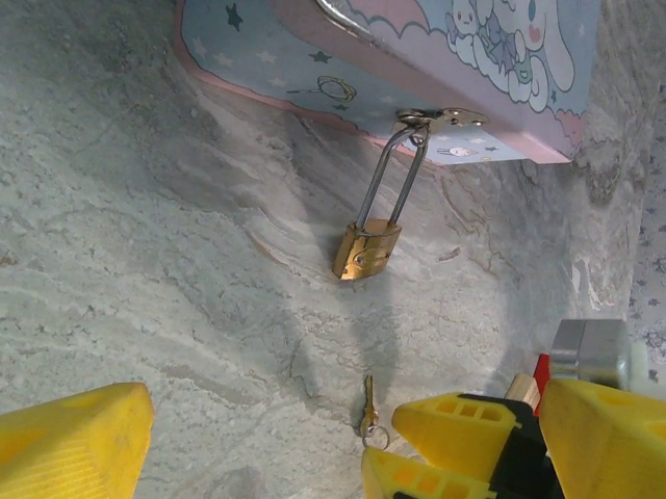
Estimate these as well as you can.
(1) Could you work out the distance between the pastel tin box at 312,62 and the padlock at 366,250 (m)? Digits only.
Solution: 0.088
(2) What depth would a depth sensor at the camera report for the pastel tin box at 312,62 (m)? Digits only.
Solution: 0.119
(3) Determine whether the padlock at 366,250 is located at a distance greater than 0.3 m from the camera.
Solution: No
(4) For my depth test, please say which of the spot at 514,222 and the spot at 19,213 is the farther object.
Solution: spot at 514,222
(5) I'd like to know the distance between the spot at 87,108 and the spot at 541,176. Answer in m. Digits only.
Solution: 0.331
(6) Report the depth value at the spot at 541,176. Answer in m. Digits only.
Solution: 0.342
(7) If you measured from the camera, would the spot at 87,108 or the spot at 431,287 be closer?
Solution: spot at 87,108
